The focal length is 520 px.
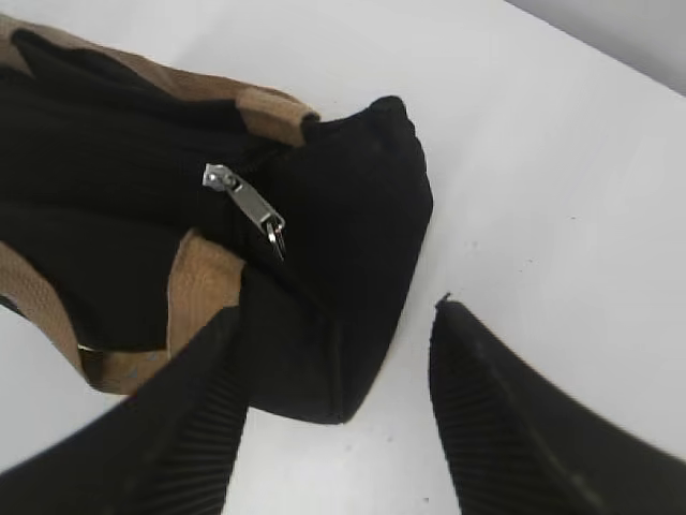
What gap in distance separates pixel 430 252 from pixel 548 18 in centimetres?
19.8

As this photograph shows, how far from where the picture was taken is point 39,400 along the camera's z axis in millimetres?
345

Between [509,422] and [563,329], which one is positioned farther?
[563,329]

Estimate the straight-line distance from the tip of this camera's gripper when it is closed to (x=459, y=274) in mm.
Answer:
225

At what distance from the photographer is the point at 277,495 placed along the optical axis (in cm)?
31.5

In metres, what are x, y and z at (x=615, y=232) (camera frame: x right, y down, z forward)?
(0.168, -0.004, 0.330)

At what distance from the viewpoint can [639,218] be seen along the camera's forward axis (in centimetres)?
33.0

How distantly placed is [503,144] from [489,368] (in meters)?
0.287

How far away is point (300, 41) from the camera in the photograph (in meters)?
0.389

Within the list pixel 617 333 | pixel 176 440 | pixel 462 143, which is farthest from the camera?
pixel 462 143

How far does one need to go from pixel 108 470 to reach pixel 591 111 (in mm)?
363

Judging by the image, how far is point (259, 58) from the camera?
389 millimetres

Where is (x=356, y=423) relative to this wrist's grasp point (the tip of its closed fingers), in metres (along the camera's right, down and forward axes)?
(0.008, 0.086, 0.198)

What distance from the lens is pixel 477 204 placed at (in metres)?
0.344

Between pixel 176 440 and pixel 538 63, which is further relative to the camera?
pixel 538 63

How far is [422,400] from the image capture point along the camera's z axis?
0.318 meters

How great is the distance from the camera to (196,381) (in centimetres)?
8.6

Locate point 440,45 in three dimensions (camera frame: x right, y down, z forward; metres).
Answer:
(0.067, -0.136, 0.375)

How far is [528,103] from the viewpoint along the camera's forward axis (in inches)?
14.05

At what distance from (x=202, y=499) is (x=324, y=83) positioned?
13.02 inches

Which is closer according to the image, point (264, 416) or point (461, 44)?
point (264, 416)

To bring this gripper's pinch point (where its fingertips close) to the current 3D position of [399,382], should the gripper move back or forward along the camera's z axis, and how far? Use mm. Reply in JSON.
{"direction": "forward", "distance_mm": 201}

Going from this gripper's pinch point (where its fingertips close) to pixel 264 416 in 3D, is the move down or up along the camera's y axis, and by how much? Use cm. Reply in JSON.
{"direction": "down", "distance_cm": 8.5}

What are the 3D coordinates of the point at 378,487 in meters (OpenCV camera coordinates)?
(0.019, 0.146, 0.310)

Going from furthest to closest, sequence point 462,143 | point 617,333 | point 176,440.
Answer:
1. point 462,143
2. point 617,333
3. point 176,440

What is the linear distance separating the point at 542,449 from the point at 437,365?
0.145 ft
